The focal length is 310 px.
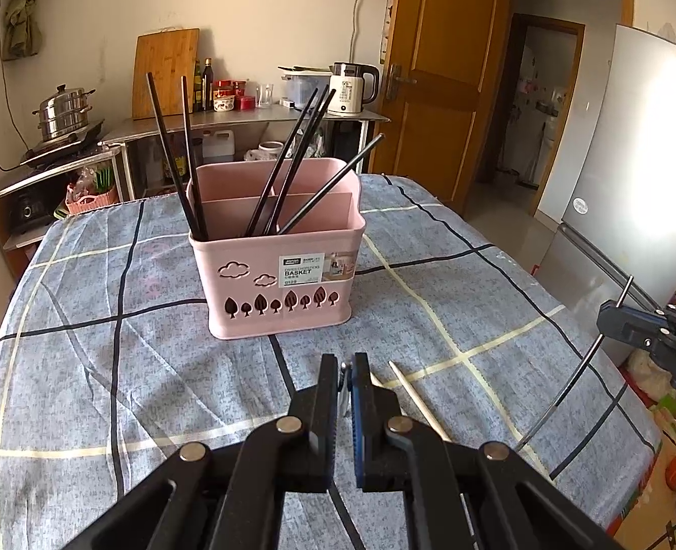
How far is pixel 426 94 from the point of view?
4.444 feet

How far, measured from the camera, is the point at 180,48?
101.9cm

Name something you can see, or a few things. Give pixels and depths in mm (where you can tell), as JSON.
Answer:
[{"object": "pink utensil basket", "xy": [278, 258], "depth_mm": 251}, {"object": "refrigerator", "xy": [650, 162]}, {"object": "pale chopstick", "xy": [418, 400], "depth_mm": 251}, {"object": "table", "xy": [93, 365], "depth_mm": 227}]

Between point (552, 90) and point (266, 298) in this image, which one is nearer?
point (266, 298)

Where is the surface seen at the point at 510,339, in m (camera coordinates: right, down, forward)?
(0.200, 0.074, 0.316)

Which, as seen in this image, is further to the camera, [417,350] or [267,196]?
[417,350]

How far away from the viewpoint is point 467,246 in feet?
1.519

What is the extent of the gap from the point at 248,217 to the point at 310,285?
0.083m

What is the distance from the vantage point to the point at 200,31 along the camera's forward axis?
103.7cm

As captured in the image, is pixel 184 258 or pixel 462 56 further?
pixel 462 56

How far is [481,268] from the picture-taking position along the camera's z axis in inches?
16.61

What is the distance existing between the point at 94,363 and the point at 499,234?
2.416m

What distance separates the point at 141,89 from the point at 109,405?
4.866 feet

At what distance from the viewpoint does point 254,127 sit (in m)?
1.468

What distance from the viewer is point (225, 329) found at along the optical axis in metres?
0.284

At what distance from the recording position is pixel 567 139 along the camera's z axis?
1.979 m

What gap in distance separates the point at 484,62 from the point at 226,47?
1387 mm

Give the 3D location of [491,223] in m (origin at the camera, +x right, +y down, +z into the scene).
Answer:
(1.217, -0.412, 2.247)
